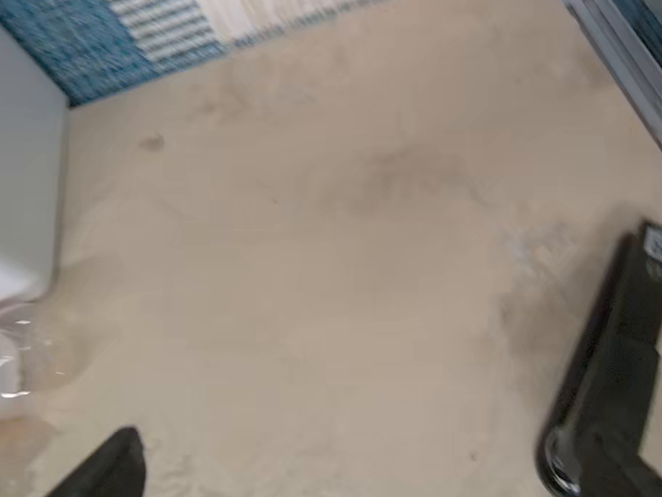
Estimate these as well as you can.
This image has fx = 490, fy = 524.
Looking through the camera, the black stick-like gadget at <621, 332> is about 241mm away.
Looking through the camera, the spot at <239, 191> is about 389mm away.
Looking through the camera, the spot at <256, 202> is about 382mm away.
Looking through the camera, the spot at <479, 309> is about 315mm away.
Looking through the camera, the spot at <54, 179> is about 421mm away.
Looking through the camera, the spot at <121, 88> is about 481mm away.
